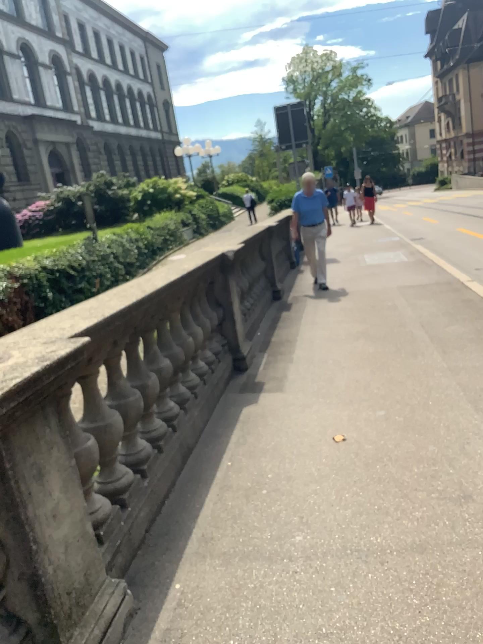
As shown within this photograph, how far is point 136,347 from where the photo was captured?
2.72 m

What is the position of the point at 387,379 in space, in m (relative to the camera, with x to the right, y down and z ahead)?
(1.07, 0.47, 3.95)

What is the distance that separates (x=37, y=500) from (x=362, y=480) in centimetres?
166

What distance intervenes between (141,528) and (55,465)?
2.88ft

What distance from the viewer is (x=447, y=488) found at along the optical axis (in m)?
2.54

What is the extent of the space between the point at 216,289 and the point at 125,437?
2.01 m

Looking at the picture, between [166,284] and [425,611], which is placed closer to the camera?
[425,611]

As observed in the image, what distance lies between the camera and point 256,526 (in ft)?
7.92

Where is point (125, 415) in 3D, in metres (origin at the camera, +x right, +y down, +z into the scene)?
(-0.54, 0.47, 2.56)

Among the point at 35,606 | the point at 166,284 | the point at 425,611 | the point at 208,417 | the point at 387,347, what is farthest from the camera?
the point at 387,347

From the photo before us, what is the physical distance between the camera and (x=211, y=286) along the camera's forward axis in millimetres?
4266

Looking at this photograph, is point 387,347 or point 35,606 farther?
point 387,347

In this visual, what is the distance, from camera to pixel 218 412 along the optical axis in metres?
3.75

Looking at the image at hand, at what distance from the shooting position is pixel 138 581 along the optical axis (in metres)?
2.12

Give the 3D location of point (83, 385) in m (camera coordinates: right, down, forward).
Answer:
(-0.62, 0.28, 2.14)

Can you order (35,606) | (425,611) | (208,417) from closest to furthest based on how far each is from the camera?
(35,606) < (425,611) < (208,417)

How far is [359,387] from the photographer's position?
388cm

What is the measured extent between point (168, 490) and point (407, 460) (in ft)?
4.09

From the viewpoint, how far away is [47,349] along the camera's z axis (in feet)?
5.49

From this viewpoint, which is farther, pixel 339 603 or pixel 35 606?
pixel 339 603

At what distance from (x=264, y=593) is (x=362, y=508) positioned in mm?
673

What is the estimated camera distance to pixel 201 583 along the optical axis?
2.08 m

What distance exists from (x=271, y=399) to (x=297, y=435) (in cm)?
62
